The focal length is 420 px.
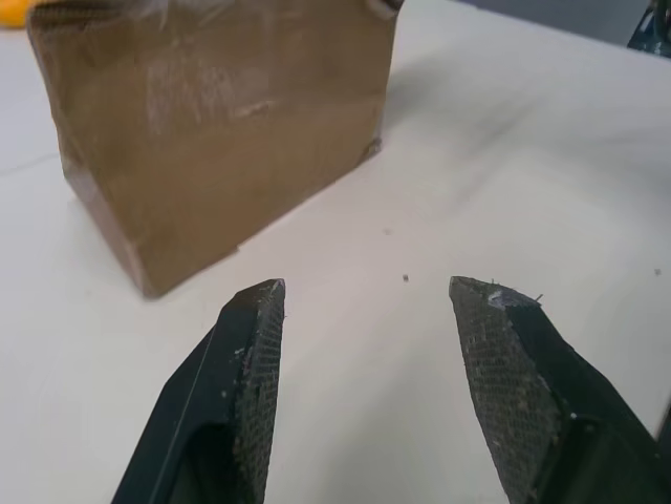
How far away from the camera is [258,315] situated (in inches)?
3.07

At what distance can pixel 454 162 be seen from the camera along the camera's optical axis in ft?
1.09

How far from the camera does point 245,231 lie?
0.841ft

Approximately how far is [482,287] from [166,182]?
0.17 meters

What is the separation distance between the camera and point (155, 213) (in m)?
0.21

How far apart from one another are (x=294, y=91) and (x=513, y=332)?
212mm

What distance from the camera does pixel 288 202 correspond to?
0.909ft

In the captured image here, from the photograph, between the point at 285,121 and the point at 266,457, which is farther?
the point at 285,121

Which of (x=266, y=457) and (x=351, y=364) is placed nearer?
(x=266, y=457)

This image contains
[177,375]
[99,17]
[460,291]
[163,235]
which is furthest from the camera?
[163,235]

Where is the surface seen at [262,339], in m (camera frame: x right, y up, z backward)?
(-0.013, -0.016, -0.075)

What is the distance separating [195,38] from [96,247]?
0.454 feet

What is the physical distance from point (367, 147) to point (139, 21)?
7.18 inches

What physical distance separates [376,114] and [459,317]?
0.24 meters

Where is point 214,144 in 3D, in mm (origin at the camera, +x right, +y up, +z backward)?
(-64, 57, -217)

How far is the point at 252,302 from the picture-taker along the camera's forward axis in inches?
3.26

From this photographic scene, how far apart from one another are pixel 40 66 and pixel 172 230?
89mm

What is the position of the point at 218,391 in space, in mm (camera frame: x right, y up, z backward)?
(-18, -21, -62)

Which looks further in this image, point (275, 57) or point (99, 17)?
point (275, 57)

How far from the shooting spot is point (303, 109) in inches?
10.09

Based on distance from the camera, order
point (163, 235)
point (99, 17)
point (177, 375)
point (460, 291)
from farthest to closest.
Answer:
1. point (163, 235)
2. point (99, 17)
3. point (460, 291)
4. point (177, 375)

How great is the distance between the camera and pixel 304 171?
27.9cm

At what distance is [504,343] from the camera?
0.07 metres
